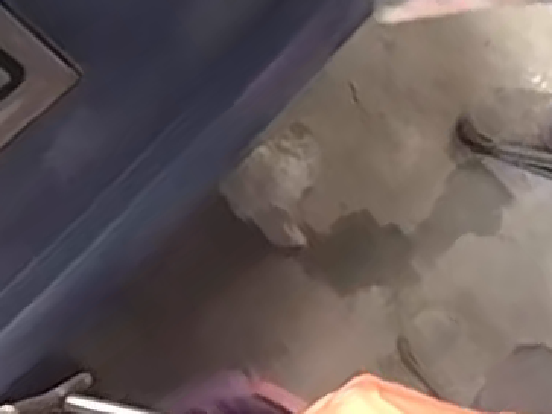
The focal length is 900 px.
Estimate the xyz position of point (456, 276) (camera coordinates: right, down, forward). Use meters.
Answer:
(0.285, 0.107, 1.397)

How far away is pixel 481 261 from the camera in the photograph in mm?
1401

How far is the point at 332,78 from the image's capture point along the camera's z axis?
1.462 m

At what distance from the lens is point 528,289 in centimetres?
137.8

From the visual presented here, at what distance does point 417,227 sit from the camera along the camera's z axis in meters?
1.427

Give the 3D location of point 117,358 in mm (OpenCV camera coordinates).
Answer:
(-223, 215, 1382)

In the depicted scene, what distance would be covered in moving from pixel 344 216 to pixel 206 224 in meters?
0.216

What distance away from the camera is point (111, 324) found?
4.530 feet

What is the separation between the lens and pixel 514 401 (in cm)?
78.6

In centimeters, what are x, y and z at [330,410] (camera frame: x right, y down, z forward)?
(3.2, 10.9, 50.4)

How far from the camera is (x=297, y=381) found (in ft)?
4.560

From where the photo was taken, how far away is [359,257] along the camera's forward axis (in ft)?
4.645

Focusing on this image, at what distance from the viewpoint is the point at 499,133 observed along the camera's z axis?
1.396 metres
